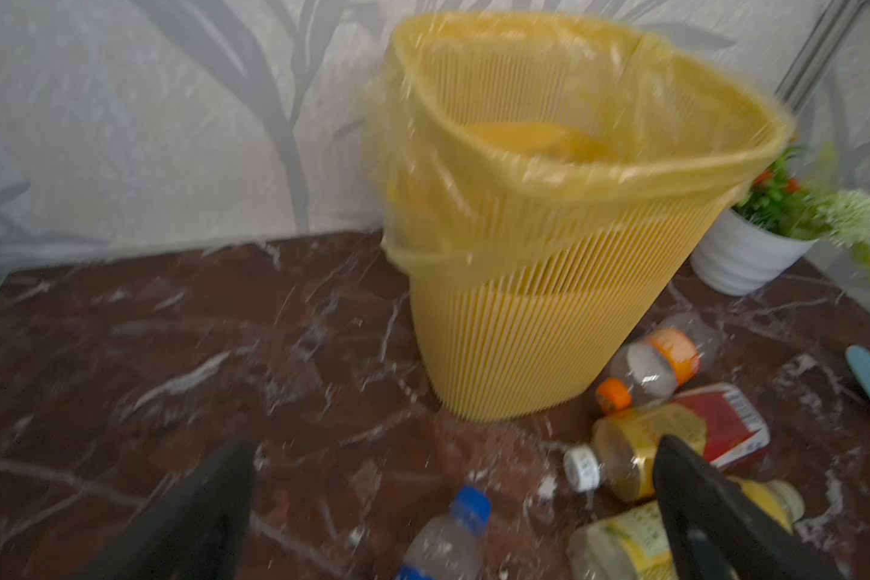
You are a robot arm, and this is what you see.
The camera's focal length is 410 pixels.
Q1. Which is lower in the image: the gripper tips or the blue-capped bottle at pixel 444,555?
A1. The blue-capped bottle at pixel 444,555

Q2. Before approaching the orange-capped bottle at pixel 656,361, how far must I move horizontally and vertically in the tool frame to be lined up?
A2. 8 in to the right and 8 in down

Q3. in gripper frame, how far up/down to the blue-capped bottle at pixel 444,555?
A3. 9 in down

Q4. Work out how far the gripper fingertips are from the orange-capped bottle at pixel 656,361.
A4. 15 in

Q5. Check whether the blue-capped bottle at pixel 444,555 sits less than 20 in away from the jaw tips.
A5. Yes

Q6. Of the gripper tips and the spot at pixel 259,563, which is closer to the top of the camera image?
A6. The gripper tips

